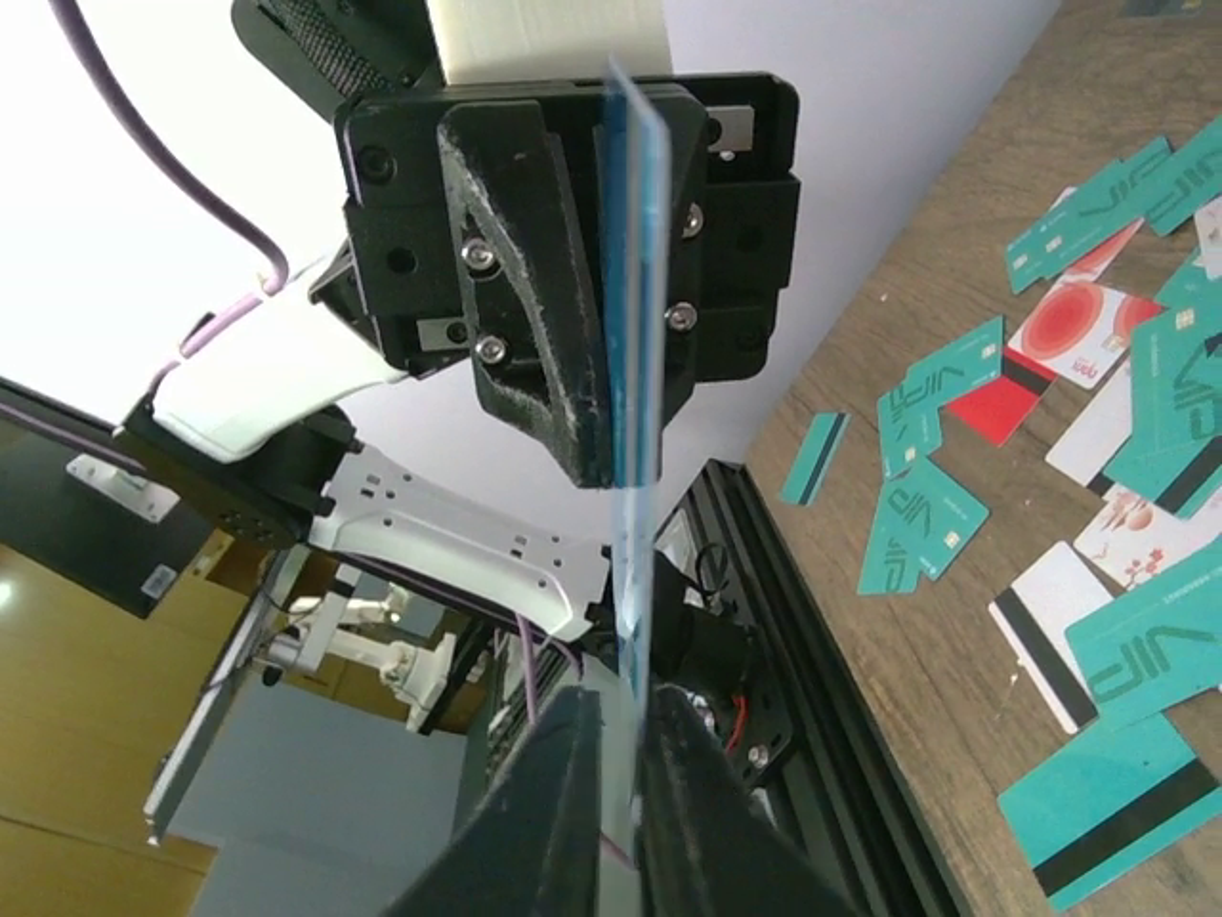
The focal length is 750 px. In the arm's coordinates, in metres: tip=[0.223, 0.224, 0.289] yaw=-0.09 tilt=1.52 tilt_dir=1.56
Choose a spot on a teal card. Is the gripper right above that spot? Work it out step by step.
Teal card: at (1148, 650)
Where the gripper would land: right of the picture
Gap right in the picture ≈ -0.009 m
Gap up in the picture ≈ 0.171 m
Picture right, in the arm's axes = (cos(yaw), sin(yaw)) = (cos(-0.09), sin(-0.09)) = (0.996, -0.090)
Picture up, in the arm's axes = (-sin(yaw), cos(yaw)) = (0.090, 0.996)
Move = gap right × picture right + gap up × picture up = -0.009 × (0.996, -0.090) + 0.171 × (0.090, 0.996) = (0.006, 0.171) m
Target = tip + move = (0.223, 0.224) + (0.006, 0.171) = (0.229, 0.395) m
Distance to move = √(0.006² + 0.171²) = 0.171 m
Lined up (within 0.02 m)? 0.171 ≥ 0.02, so no
